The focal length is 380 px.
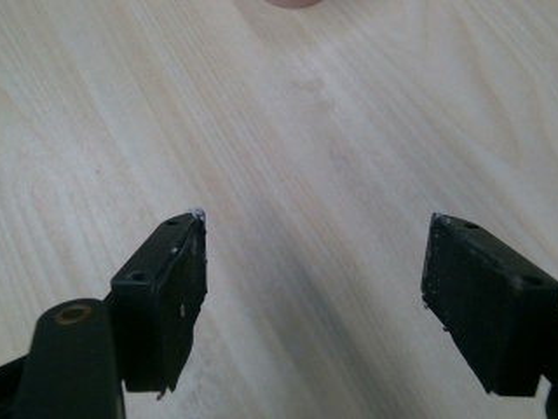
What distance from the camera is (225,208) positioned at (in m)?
0.15

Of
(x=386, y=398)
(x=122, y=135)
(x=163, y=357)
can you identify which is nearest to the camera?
(x=163, y=357)

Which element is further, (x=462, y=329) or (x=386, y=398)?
(x=386, y=398)

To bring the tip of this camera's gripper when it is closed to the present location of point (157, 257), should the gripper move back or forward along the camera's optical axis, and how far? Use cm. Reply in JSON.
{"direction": "back", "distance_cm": 3.6}

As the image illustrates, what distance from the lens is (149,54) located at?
16.0cm

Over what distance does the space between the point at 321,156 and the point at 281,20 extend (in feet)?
0.21

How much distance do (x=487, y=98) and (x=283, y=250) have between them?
0.10 m

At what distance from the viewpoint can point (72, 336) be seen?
61 millimetres

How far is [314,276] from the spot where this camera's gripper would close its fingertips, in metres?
0.03

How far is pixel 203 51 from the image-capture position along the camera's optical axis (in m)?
0.16

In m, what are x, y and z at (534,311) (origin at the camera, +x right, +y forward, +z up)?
(0.046, 0.067, -0.018)

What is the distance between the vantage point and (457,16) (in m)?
0.16

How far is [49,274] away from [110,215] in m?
0.03

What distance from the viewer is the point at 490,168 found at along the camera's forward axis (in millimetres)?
147

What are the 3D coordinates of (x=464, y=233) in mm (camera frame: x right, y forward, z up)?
(42, 86, -5)

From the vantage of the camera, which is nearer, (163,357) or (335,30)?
(163,357)

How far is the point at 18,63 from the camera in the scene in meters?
0.16

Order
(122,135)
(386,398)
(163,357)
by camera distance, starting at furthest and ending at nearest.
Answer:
(122,135), (386,398), (163,357)

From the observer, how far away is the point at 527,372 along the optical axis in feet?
0.23

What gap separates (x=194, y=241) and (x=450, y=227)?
0.200 feet

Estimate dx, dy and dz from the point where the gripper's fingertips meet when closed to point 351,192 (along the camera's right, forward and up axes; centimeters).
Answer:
(1.9, 3.5, 1.5)

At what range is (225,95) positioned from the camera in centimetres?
15.6

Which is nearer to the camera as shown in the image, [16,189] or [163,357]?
[163,357]

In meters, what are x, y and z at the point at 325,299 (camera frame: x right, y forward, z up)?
(0.017, 0.140, -0.033)

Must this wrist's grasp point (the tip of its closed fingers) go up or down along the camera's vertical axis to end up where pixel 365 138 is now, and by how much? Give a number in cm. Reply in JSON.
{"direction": "up", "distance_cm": 3.7}

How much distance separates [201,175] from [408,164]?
0.08 m

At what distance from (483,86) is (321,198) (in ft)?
0.27
